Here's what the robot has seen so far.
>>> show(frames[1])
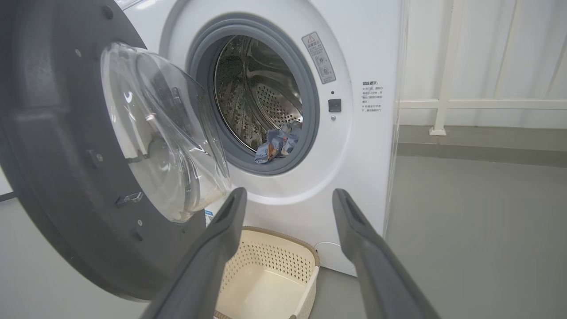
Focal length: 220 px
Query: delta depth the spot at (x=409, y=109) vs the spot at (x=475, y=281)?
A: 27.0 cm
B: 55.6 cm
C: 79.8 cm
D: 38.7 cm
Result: B
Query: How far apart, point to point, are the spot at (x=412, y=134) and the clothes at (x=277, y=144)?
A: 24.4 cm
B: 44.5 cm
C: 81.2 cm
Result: C
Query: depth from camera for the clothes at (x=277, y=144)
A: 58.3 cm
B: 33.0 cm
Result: A
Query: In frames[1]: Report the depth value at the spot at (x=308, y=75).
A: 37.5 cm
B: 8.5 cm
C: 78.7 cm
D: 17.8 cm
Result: A
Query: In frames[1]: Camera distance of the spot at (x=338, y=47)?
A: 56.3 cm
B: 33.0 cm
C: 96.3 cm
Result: B
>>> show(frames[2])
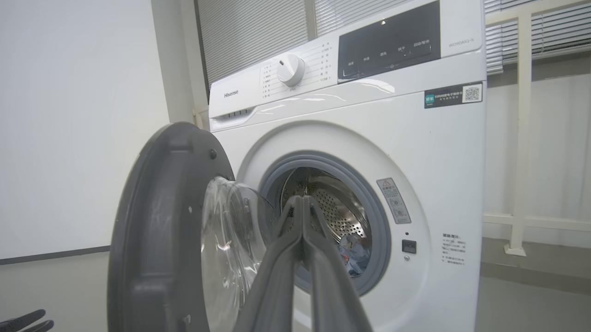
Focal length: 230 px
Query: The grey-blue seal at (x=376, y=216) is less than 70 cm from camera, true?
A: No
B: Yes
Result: B
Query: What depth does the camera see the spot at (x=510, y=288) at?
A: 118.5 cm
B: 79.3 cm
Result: B
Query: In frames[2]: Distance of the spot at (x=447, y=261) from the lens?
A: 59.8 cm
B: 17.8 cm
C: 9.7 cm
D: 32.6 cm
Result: D
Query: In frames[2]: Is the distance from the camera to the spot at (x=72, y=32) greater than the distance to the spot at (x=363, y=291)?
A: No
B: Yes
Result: B
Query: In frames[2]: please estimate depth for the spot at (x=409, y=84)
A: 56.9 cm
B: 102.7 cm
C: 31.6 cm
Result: C
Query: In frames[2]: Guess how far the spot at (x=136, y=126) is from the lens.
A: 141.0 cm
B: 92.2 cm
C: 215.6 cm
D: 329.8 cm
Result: A
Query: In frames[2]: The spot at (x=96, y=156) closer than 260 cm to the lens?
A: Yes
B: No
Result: A
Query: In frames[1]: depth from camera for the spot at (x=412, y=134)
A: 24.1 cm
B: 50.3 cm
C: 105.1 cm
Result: C
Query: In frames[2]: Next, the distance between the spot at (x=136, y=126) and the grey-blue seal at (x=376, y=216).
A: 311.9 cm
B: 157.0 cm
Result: B
